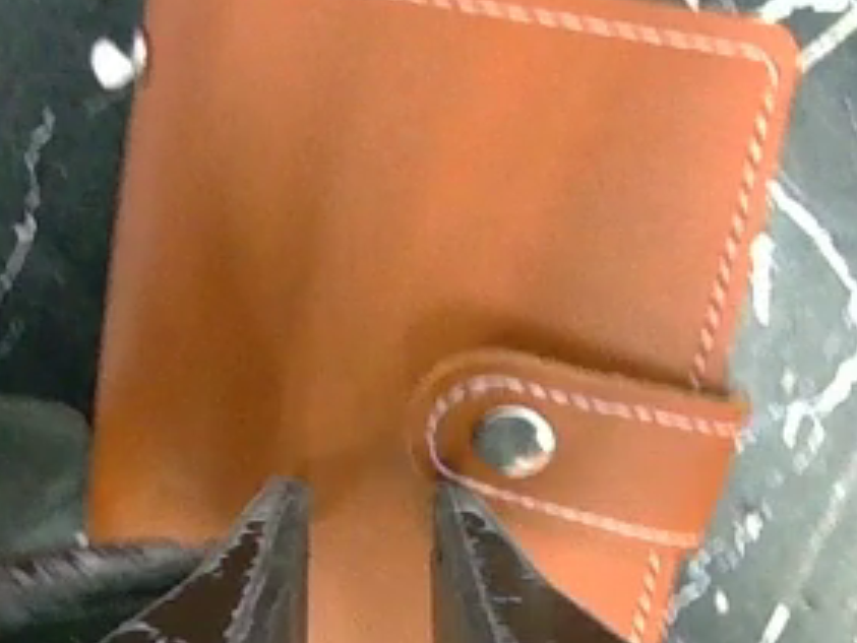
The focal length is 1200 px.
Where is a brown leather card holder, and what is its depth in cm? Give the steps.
Position in the image: (440, 208)
Edge pixels: (109, 321), (742, 417)
Span in the image = √((742 − 109)² + (417 − 321)²) = 640 px
True span ≈ 8.1 cm
Depth = focal length × true span ÷ span in the image = 1200 × 8.1 ÷ 640 = 15.2 cm
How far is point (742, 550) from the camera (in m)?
0.166
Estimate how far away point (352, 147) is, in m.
0.145
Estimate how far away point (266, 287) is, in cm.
15.0
